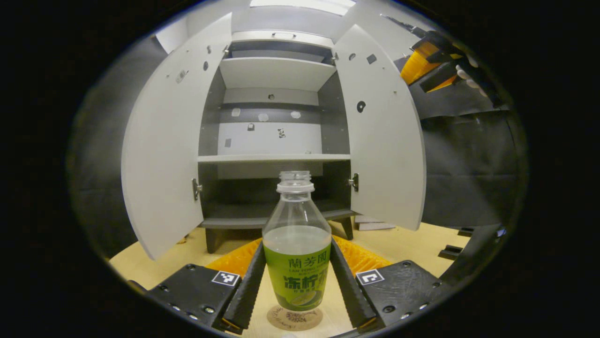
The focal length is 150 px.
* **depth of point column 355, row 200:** 17 in.
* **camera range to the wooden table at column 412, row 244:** 14 in.
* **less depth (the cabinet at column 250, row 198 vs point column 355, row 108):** Point column 355, row 108.
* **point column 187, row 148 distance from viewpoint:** 11 in.
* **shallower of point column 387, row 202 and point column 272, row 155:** Point column 387, row 202.
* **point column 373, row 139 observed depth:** 14 in.
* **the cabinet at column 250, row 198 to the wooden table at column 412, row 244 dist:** 27 in.
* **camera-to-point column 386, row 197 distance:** 13 in.
